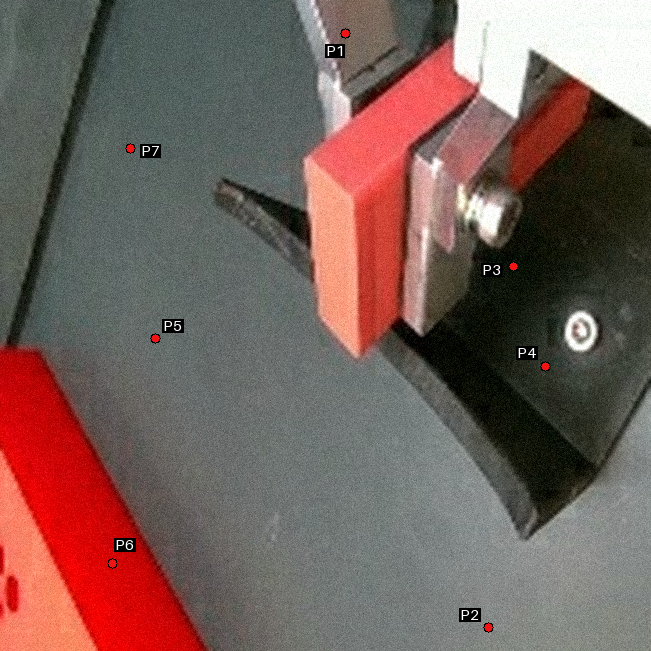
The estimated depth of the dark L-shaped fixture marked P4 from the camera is 18.1 cm.
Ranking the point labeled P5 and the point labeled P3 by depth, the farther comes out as the point labeled P5.
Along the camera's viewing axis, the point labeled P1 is 12.8 cm out.
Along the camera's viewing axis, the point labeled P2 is 19.5 cm out.
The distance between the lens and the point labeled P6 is 29.1 cm.
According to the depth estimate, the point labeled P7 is 33.3 cm from the camera.
